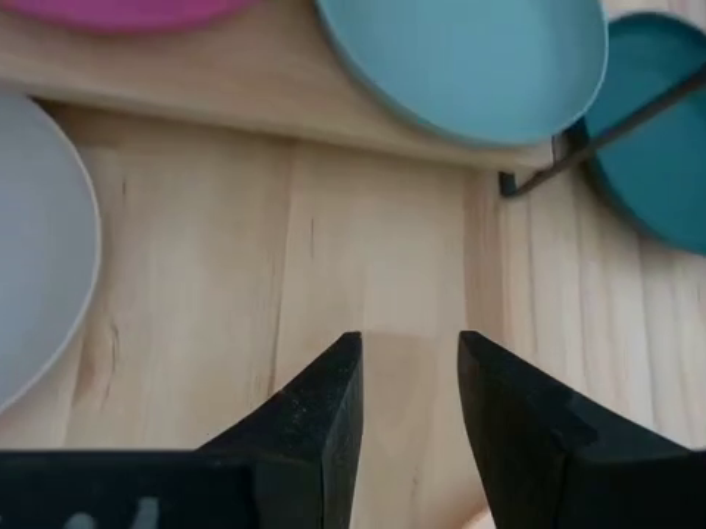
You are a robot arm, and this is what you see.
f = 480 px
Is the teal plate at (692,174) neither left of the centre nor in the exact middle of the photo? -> Yes.
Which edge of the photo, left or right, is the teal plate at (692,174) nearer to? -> Right.
